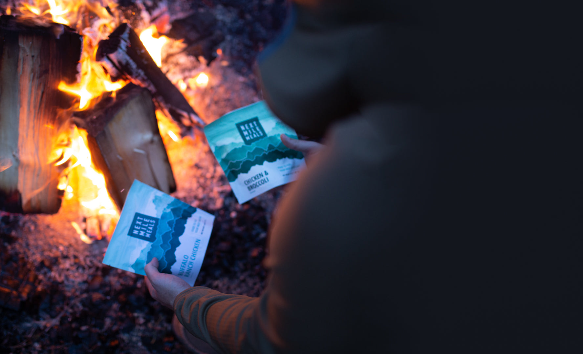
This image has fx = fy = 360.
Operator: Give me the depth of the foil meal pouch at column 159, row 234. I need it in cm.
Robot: 76.9
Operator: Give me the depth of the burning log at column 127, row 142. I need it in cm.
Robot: 75.5
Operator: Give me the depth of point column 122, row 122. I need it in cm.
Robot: 74.2
